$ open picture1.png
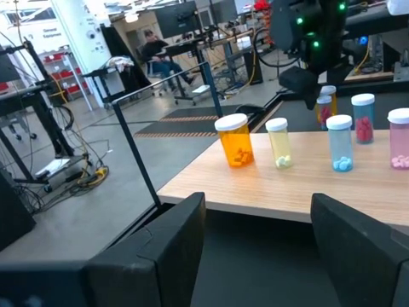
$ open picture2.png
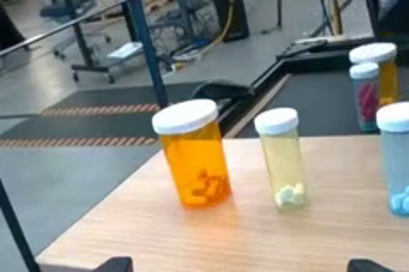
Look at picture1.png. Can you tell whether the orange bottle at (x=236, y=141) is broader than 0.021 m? Yes.
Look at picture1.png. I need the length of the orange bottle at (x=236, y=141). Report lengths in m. 0.076 m.
